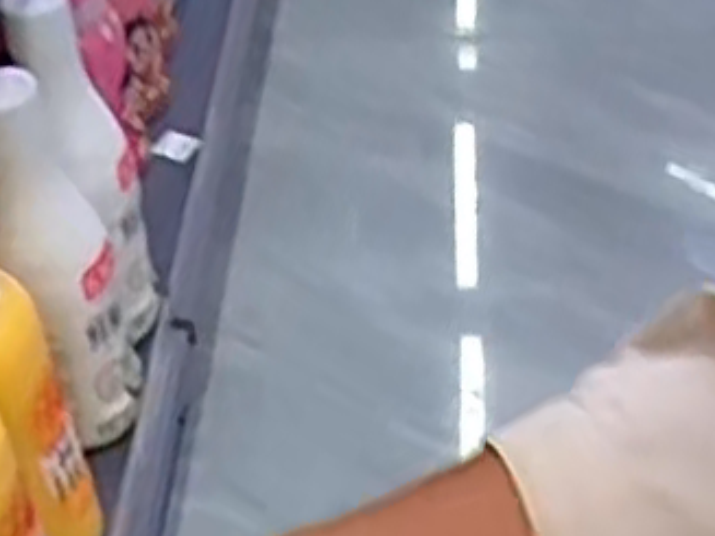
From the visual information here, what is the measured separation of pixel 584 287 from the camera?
128.7 cm

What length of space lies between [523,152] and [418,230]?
7.85 inches

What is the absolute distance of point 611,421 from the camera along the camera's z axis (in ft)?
1.242

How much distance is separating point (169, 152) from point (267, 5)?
402 millimetres

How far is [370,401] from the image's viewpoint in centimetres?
123.9

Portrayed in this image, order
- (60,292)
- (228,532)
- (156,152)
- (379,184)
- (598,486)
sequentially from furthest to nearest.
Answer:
(379,184)
(156,152)
(228,532)
(60,292)
(598,486)

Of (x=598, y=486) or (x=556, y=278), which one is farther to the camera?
(x=556, y=278)

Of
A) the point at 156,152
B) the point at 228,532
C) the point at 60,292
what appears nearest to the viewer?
the point at 60,292

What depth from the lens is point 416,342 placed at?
4.073 ft

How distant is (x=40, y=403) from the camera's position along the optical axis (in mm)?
860

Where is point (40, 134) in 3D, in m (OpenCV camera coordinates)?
(-0.200, -0.084, 0.886)

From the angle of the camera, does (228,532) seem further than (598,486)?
Yes

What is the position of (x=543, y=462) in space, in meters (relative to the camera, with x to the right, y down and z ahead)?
(0.049, 0.051, 0.368)

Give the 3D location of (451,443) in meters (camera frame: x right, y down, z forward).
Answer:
(0.080, 0.149, 1.200)

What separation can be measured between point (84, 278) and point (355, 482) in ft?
1.248

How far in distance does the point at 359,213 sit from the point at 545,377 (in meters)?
0.247

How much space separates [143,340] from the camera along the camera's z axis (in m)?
1.065

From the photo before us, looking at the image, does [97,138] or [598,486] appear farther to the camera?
[97,138]

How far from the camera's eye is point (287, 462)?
1.238m

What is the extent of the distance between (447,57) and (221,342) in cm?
50.5

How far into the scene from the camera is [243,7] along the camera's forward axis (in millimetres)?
1545

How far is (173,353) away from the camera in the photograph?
3.623 ft

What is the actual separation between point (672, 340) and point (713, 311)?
0.019 m
